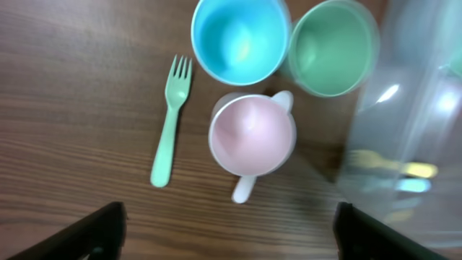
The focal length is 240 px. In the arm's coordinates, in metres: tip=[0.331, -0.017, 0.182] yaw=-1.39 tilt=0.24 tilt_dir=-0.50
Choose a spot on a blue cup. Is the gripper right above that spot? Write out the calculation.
Blue cup: at (241, 29)
Where the gripper would land: (210, 136)
Gap right in the image ≈ 0.038 m
Gap up in the image ≈ 0.096 m
Image right, in the arm's axes = (cos(yaw), sin(yaw)) = (cos(-1.39), sin(-1.39)) = (0.180, -0.984)
Image up, in the arm's axes = (-sin(yaw), cos(yaw)) = (0.984, 0.180)
Move = gap right × image right + gap up × image up = 0.038 × (0.180, -0.984) + 0.096 × (0.984, 0.180) = (0.101, -0.020) m
New position = tip + move = (0.331, -0.017) + (0.101, -0.020) = (0.432, -0.037) m
Length of the move = √(0.101² + (-0.020)²) = 0.103 m
Lined up (within 0.02 m)? 0.103 ≥ 0.02, so no
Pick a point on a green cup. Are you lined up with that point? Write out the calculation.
Green cup: at (329, 62)
Where the gripper would land: (210, 136)
Gap right in the image ≈ 0.127 m
Gap up in the image ≈ 0.063 m
Image right, in the arm's axes = (cos(yaw), sin(yaw)) = (cos(-1.39), sin(-1.39)) = (0.180, -0.984)
Image up, in the arm's axes = (-sin(yaw), cos(yaw)) = (0.984, 0.180)
Move = gap right × image right + gap up × image up = 0.127 × (0.180, -0.984) + 0.063 × (0.984, 0.180) = (0.085, -0.114) m
New position = tip + move = (0.331, -0.017) + (0.085, -0.114) = (0.416, -0.131) m
Length of the move = √(0.085² + (-0.114)²) = 0.142 m
Lined up (within 0.02 m)? 0.142 ≥ 0.02, so no
